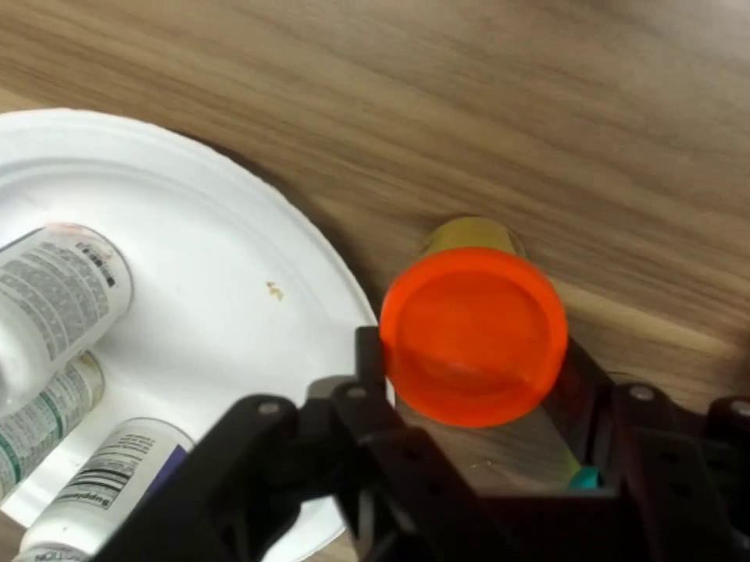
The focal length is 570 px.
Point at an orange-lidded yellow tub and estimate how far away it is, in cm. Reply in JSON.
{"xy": [473, 331], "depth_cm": 15.7}
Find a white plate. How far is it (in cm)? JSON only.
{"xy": [231, 311], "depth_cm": 22.9}
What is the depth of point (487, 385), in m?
0.16
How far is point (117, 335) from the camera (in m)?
0.24
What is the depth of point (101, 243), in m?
0.22
